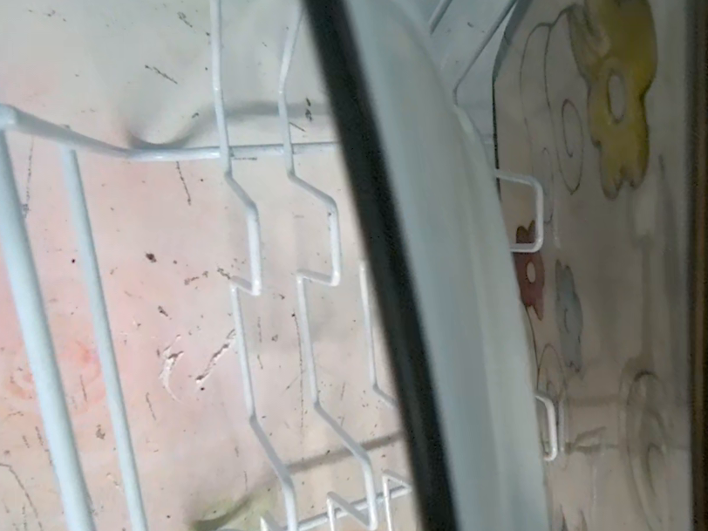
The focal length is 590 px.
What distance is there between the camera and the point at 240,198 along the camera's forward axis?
0.262 meters

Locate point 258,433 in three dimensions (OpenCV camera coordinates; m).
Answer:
(-0.038, 0.070, 0.271)

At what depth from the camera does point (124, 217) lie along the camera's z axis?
25.5 centimetres

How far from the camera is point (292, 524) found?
0.277 metres

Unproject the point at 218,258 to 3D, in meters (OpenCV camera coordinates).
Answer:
(-0.052, -0.001, 0.266)

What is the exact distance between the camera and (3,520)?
24.9 cm

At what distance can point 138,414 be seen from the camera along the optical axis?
260 mm

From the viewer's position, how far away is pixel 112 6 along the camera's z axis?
0.250 meters

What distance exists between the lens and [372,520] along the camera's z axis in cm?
28.5

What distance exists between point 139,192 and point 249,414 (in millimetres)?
95

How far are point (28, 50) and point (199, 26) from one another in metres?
0.057

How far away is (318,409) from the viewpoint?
0.910 feet

